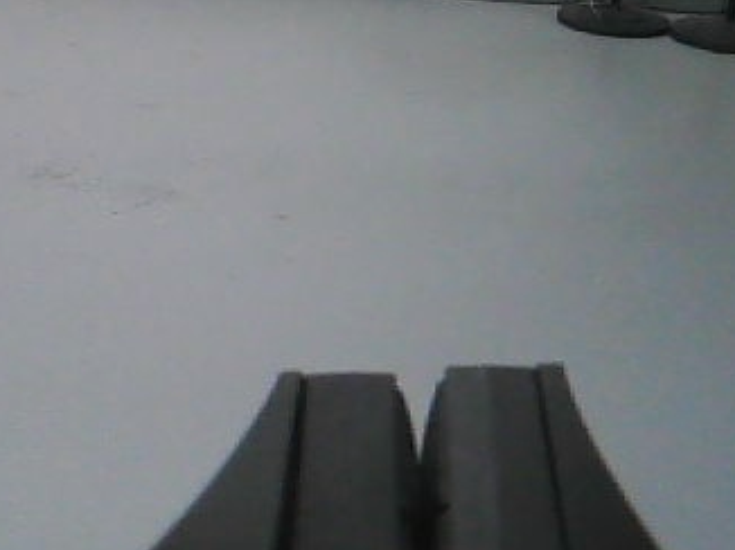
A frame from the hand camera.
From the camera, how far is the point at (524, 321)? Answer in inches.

Roughly 77.6 inches.

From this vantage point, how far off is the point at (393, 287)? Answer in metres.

Roughly 2.055 metres.

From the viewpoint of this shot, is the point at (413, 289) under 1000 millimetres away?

No.

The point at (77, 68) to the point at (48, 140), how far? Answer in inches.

Roughly 21.1 inches.

